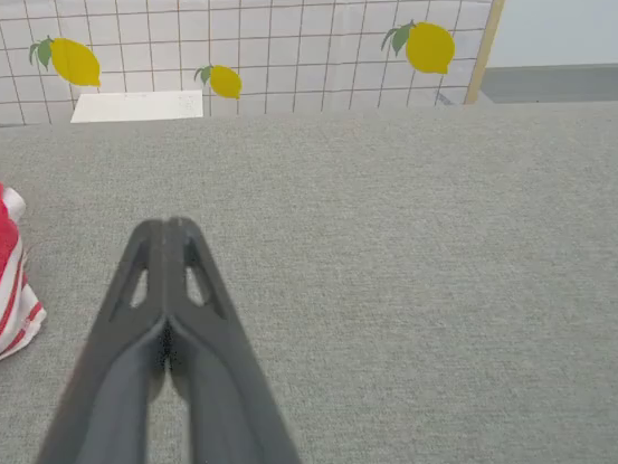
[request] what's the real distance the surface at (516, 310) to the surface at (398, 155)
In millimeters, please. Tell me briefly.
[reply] The distance separating the surface at (516, 310) and the surface at (398, 155) is roughly 141 mm.
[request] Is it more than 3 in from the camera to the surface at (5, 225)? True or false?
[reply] True
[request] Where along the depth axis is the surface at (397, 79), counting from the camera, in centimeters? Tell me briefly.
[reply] The surface at (397, 79) has a depth from the camera of 99.2 cm.
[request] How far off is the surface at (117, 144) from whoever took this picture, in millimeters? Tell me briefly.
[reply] From where the picture was taken, the surface at (117, 144) is about 388 mm away.
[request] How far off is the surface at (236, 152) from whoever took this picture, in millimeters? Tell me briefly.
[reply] The depth of the surface at (236, 152) is 392 mm.
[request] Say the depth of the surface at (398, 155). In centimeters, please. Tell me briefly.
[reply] In camera coordinates, the surface at (398, 155) has a depth of 40.0 cm.
